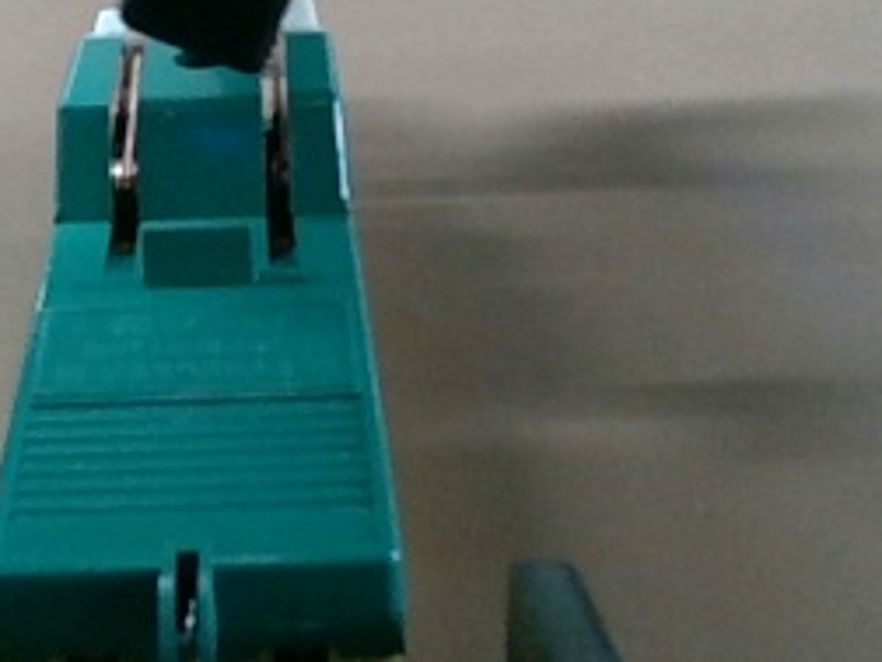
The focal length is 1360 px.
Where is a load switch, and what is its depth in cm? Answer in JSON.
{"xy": [197, 425], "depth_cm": 15.6}
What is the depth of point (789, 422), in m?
0.203
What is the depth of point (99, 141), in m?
0.194
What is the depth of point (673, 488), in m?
0.189
